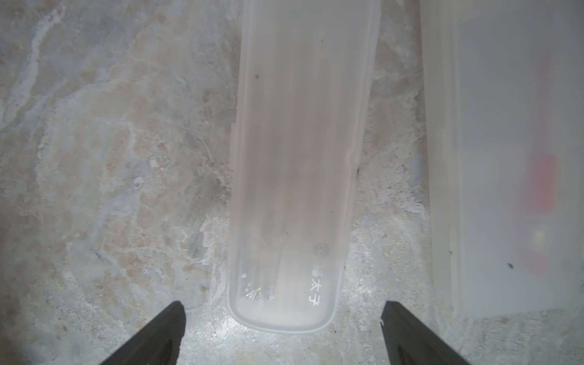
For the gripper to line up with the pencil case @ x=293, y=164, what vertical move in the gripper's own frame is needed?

4.0 centimeters up

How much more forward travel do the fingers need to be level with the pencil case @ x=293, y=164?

7.0 centimeters

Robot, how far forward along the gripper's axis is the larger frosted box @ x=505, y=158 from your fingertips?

5.7 centimeters

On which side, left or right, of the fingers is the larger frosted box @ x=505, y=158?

right

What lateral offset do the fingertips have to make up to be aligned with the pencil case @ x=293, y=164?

0.6 centimeters right

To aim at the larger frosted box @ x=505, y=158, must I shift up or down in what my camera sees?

up

